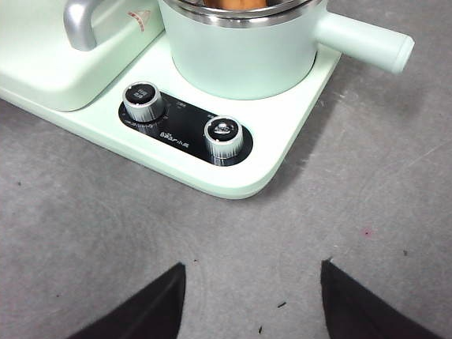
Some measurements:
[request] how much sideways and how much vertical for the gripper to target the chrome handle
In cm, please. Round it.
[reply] Left: 15 centimetres; up: 10 centimetres.
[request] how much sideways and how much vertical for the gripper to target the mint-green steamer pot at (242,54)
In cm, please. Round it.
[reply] Left: 1 centimetre; up: 7 centimetres.
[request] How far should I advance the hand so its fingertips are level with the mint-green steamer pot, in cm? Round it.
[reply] 22 centimetres.
